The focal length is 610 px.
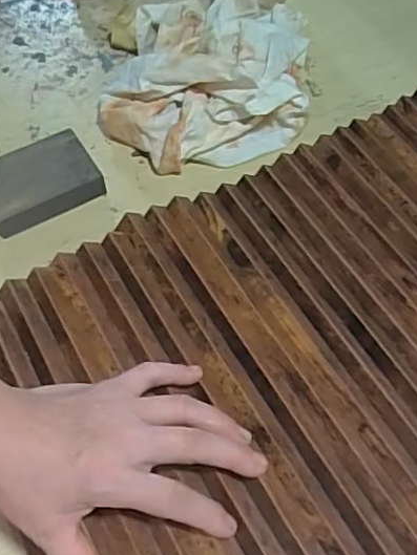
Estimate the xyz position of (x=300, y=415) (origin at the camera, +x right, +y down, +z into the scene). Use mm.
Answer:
(62, 91, 408)

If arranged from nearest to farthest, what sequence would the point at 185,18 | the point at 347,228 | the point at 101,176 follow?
1. the point at 347,228
2. the point at 101,176
3. the point at 185,18

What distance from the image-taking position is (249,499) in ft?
1.26

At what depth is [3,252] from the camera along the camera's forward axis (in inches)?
21.22

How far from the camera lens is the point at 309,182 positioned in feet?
1.67

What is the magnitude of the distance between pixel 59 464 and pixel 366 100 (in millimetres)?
471

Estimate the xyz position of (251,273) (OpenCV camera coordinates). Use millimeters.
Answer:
(33, -4, 463)

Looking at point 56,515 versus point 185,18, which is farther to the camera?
point 185,18

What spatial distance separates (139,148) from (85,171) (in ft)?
0.21

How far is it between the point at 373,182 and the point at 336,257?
82mm

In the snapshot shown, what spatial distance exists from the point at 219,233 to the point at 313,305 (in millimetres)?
95

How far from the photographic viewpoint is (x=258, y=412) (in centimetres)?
40.8

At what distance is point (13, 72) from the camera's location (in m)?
0.65

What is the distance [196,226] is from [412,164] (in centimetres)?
19.4

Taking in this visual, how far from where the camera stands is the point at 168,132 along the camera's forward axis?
0.55 meters

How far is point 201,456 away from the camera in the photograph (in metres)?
0.37

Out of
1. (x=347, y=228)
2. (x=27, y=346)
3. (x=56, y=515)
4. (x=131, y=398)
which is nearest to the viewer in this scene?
(x=56, y=515)

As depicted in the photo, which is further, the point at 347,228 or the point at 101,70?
the point at 101,70

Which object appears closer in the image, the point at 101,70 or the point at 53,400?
the point at 53,400

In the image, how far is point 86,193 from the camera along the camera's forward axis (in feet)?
1.81

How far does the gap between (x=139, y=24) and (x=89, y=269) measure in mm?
315

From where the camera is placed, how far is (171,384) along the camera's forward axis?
407 millimetres

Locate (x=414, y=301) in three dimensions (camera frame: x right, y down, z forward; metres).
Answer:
(0.153, 0.017, 0.450)
